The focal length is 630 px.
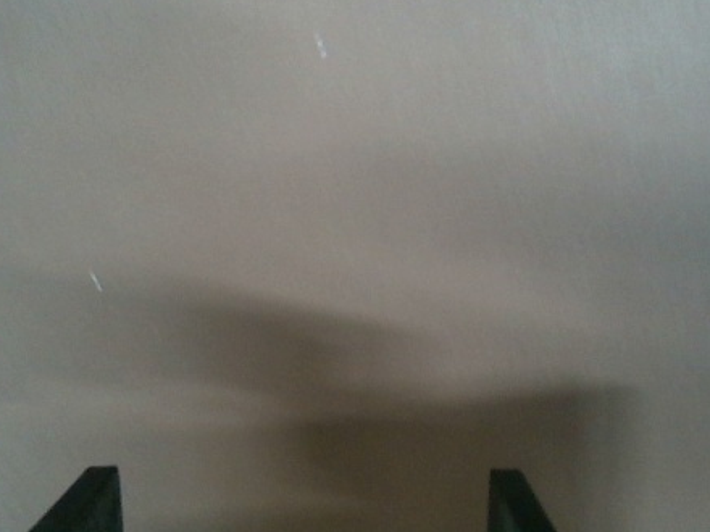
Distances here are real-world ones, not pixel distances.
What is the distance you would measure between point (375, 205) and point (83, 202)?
84mm

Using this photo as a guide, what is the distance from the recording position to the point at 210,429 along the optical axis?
0.674 feet

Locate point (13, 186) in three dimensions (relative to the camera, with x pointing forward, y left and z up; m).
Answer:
(0.175, 0.097, 0.023)

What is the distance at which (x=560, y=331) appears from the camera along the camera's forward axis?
7.76 inches

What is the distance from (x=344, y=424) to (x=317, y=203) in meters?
0.075

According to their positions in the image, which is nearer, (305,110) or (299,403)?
(305,110)

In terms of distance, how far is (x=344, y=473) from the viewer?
0.213 metres

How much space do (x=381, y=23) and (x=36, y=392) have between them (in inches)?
6.11

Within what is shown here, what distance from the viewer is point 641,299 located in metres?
0.195

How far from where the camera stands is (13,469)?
20.8cm

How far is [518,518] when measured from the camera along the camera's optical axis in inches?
4.91

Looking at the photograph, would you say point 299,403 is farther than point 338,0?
Yes

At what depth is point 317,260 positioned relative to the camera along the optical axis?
18.6 centimetres

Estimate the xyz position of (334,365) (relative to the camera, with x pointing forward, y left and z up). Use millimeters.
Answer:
(198, 6, -31)

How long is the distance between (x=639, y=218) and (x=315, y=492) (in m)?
0.138

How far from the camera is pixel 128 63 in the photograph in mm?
165

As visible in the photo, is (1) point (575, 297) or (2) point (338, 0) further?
(1) point (575, 297)

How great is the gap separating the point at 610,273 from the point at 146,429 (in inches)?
6.15

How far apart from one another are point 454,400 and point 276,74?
0.378 ft

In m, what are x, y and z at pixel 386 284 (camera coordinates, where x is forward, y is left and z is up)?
(0.190, -0.009, -0.006)

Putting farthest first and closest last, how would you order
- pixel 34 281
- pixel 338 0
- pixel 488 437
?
pixel 488 437, pixel 34 281, pixel 338 0

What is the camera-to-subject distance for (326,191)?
179mm

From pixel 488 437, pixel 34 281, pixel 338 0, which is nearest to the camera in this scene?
pixel 338 0
